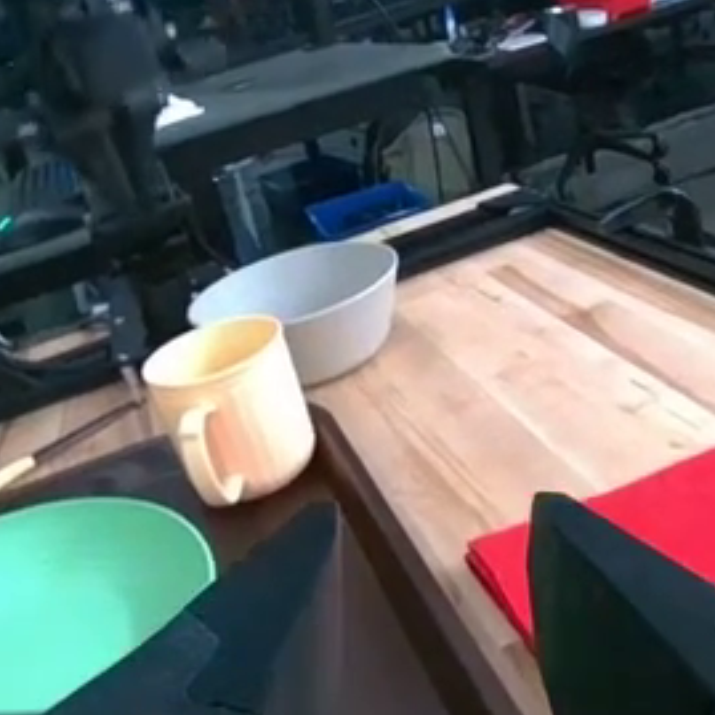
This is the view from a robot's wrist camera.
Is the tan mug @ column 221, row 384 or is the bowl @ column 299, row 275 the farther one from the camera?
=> bowl
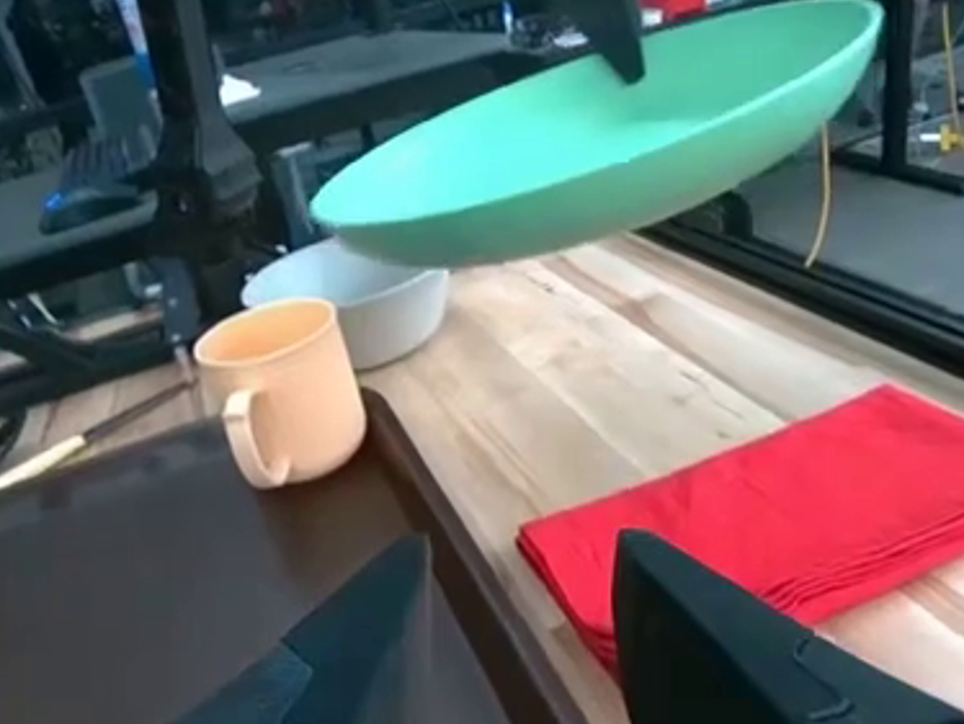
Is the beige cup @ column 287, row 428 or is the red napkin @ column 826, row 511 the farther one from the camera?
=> beige cup
